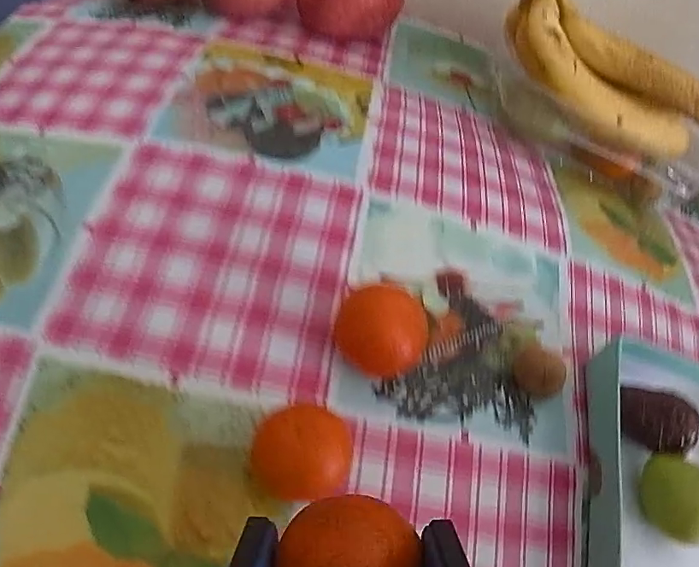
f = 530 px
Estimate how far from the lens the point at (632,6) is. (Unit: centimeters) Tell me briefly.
From where the picture was taken, the point at (632,6) is about 38.3 centimeters away.

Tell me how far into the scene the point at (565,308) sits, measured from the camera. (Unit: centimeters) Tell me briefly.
The point at (565,308) sits 27.6 centimeters from the camera.

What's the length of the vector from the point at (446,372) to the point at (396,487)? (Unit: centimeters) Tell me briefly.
The distance of the point at (446,372) from the point at (396,487) is about 6.0 centimeters.

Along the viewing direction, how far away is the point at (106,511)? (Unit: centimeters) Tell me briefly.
The point at (106,511) has a depth from the camera of 16.1 centimeters.

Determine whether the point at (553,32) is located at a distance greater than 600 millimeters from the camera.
No

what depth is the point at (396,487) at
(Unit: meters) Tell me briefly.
The camera sees the point at (396,487) at a depth of 0.196 meters.

